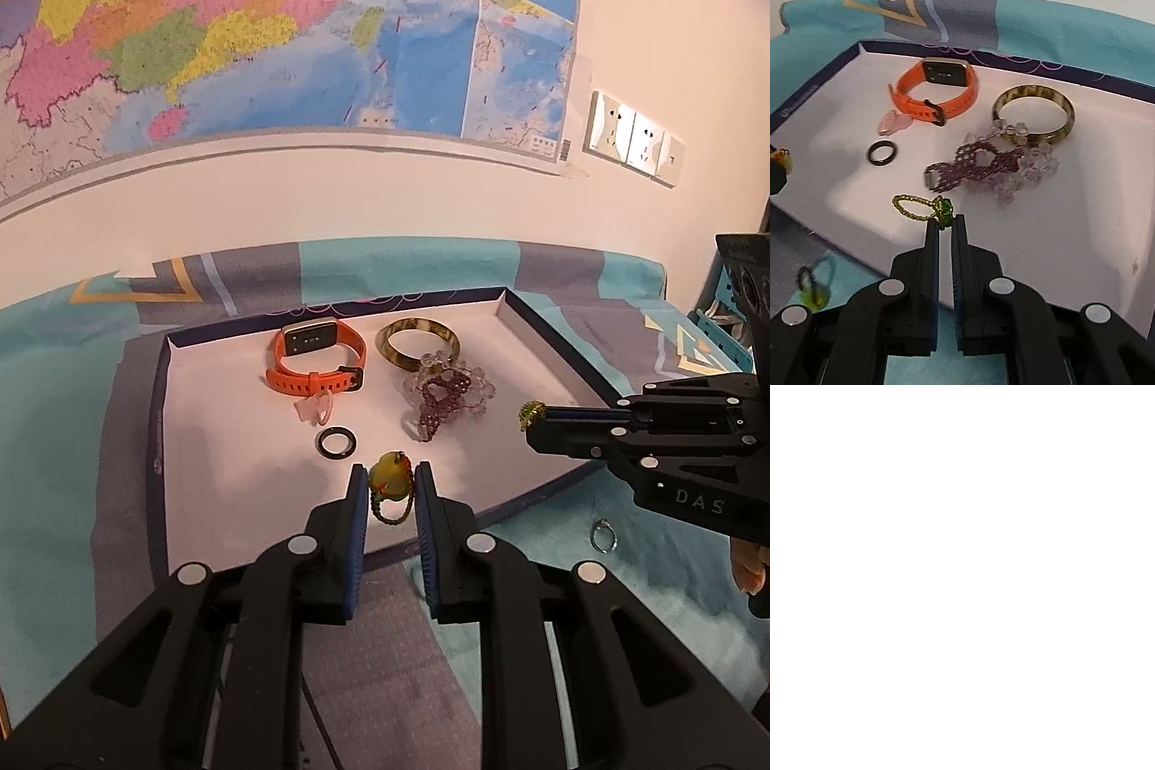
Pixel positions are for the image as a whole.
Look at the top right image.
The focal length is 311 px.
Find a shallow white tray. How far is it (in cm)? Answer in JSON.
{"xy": [1102, 231], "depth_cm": 15.4}
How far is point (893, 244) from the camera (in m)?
0.173
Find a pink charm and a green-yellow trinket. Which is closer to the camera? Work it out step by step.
Pink charm: at (893, 121), depth: about 23.6 cm
Green-yellow trinket: at (814, 286), depth: about 15.6 cm
Compare the depths: 15.6 < 23.6
Closer: green-yellow trinket
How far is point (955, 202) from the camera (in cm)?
18.5
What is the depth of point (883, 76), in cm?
29.0
